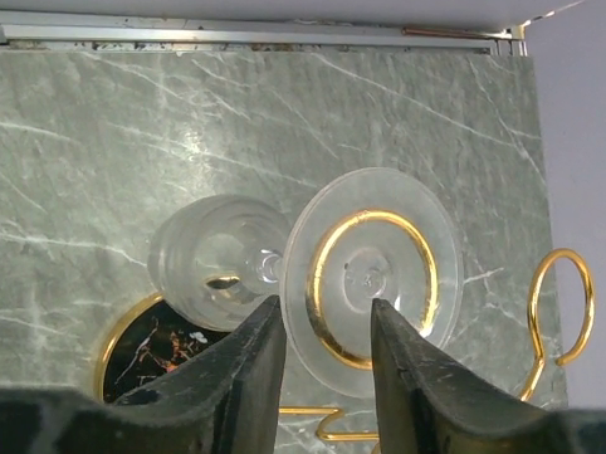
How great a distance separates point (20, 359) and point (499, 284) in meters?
0.54

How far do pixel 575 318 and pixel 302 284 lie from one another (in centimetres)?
69.1

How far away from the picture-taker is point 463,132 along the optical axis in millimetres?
605

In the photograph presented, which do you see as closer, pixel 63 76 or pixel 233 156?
pixel 63 76

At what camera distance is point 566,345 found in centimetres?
71.1

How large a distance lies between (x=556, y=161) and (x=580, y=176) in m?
0.04

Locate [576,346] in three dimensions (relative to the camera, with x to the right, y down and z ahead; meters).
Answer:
(0.399, 0.174, 0.684)

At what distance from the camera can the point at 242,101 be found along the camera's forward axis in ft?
1.50

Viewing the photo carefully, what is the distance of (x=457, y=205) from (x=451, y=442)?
56.8 centimetres

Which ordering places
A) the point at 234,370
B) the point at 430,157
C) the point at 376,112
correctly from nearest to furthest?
the point at 234,370
the point at 376,112
the point at 430,157

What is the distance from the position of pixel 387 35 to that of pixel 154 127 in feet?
0.95

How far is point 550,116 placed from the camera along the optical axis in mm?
675

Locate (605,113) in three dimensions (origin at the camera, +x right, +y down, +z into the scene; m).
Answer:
(0.387, -0.145, 0.610)

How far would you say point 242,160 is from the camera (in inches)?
17.96

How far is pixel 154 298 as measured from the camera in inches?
15.75

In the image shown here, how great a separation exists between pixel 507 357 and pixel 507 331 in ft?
0.12

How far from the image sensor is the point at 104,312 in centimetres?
39.4

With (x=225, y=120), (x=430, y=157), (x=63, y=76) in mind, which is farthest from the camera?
(x=430, y=157)

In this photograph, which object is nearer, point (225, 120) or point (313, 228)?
point (313, 228)

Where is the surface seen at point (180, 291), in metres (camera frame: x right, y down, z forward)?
(-0.100, 0.053, 0.408)

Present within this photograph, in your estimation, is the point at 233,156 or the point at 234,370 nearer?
the point at 234,370

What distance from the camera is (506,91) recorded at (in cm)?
64.9

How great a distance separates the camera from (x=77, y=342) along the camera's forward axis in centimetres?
38.4
